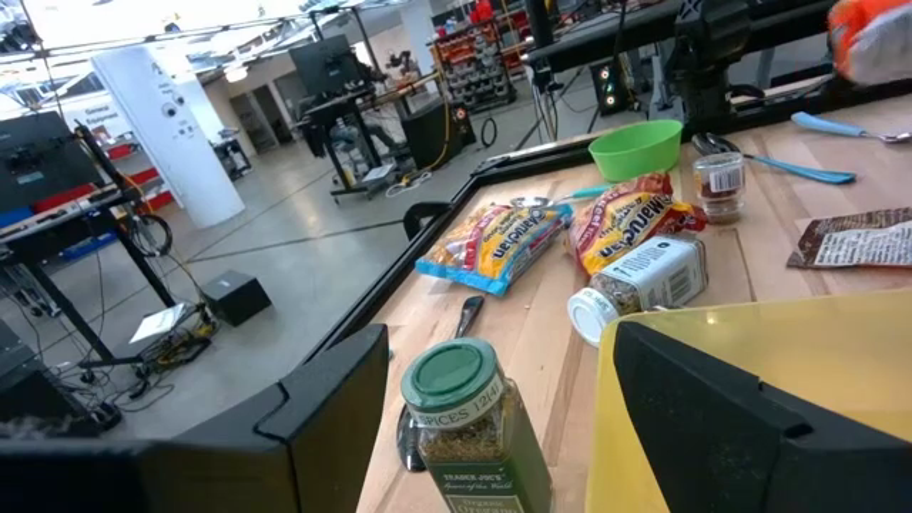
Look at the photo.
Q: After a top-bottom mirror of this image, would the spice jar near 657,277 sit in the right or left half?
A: Right
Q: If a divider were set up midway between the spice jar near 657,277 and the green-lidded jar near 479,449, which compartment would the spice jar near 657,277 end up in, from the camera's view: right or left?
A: Right
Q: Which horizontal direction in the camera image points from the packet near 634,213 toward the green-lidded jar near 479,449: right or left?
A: Left
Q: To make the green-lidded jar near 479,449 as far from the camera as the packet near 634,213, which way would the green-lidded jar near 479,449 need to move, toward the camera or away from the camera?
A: Away from the camera
